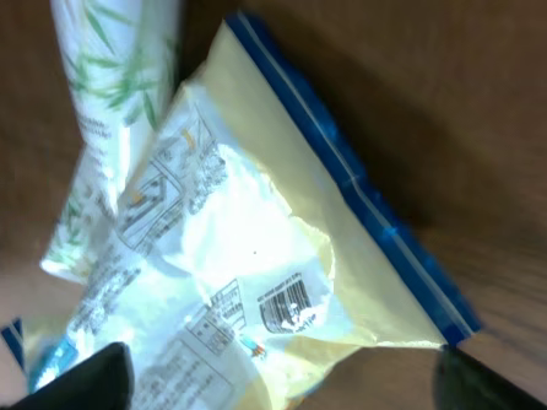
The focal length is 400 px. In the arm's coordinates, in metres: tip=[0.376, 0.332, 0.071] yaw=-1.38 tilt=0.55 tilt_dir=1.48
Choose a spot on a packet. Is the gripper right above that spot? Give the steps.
Packet: at (264, 274)
Where the gripper would land: (340, 303)
Error right in the picture ≈ -0.029 m
Error up in the picture ≈ 0.003 m
Picture right, in the arm's axes = (cos(yaw), sin(yaw)) = (cos(-1.38), sin(-1.38)) = (0.190, -0.982)
Picture up, in the arm's axes = (-sin(yaw), cos(yaw)) = (0.982, 0.190)
Move = error right × picture right + error up × picture up = -0.029 × (0.190, -0.982) + 0.003 × (0.982, 0.190) = (-0.003, 0.029) m
New position = tip + move = (0.376, 0.332) + (-0.003, 0.029) = (0.373, 0.361) m
Length of the move = √((-0.003)² + 0.029²) = 0.029 m
Lined up (within 0.02 m)? 0.029 ≥ 0.02, so no
